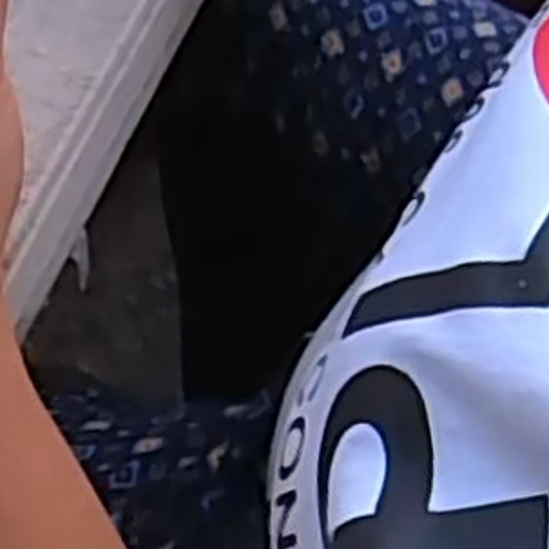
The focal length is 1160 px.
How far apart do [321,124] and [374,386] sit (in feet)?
1.079

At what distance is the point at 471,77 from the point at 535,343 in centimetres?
35.0

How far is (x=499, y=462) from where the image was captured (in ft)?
0.723

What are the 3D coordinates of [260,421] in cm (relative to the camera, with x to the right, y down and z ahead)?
(-0.6, 6.0, 48.8)

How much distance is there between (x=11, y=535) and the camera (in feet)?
0.987

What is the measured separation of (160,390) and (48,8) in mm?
774

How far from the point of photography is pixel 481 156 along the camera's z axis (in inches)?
11.23

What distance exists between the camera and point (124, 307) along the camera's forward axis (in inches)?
46.45

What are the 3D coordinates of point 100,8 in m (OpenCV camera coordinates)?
(-0.064, -0.098, 0.427)

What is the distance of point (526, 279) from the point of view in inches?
9.34

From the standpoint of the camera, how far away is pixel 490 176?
0.274 m

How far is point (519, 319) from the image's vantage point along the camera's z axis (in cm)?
22.8

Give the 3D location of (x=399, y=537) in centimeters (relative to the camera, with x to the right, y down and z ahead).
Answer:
(2.4, 5.0, 22.4)

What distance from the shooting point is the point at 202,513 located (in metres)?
0.482

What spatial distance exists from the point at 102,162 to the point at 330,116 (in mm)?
168

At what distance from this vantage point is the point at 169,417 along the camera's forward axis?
56.0 cm
